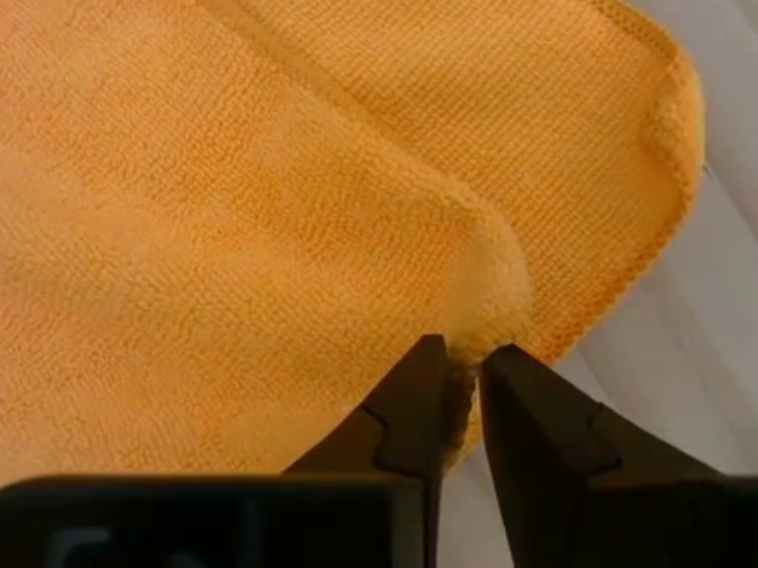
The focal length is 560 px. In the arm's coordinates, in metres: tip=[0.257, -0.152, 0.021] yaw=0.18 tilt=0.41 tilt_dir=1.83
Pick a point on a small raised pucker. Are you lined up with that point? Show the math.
Small raised pucker: pixel (485, 298)
Where the gripper would land: (472, 353)
Gap right in the image ≈ 0.003 m
Gap up in the image ≈ 0.011 m
Image right, in the arm's axes = (cos(yaw), sin(yaw)) = (cos(0.18), sin(0.18)) = (0.984, 0.179)
Image up, in the arm's axes = (-sin(yaw), cos(yaw)) = (-0.179, 0.984)
Move = gap right * image right + gap up * image up = 0.003 * (0.984, 0.179) + 0.011 * (-0.179, 0.984) = (0.001, 0.011) m
New position = tip + move = (0.257, -0.152) + (0.001, 0.011) = (0.258, -0.141) m
Length of the move = sqrt(0.001^2 + 0.011^2) = 0.011 m
Lined up (within 0.02 m)? 0.011 < 0.02, so yes
